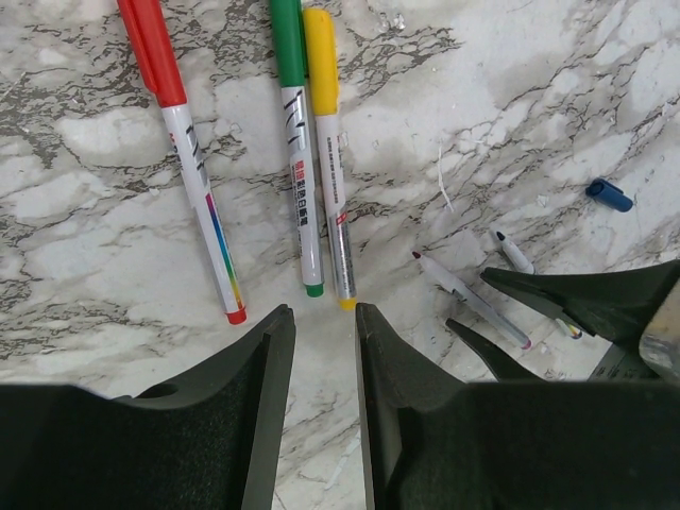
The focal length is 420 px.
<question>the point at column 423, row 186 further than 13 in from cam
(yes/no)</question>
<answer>no</answer>
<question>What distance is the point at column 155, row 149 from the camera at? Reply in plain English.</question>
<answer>From the look of it, the point at column 155, row 149 is 6.6 in from the camera.</answer>
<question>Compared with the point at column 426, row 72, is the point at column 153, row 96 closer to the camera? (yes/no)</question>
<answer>yes</answer>
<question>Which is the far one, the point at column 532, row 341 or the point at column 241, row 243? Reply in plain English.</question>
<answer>Comparing the point at column 532, row 341 with the point at column 241, row 243, the object at greater depth is the point at column 532, row 341.</answer>
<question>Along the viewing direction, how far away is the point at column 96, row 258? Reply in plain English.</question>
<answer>The z-distance from the camera to the point at column 96, row 258 is 6.8 in.</answer>
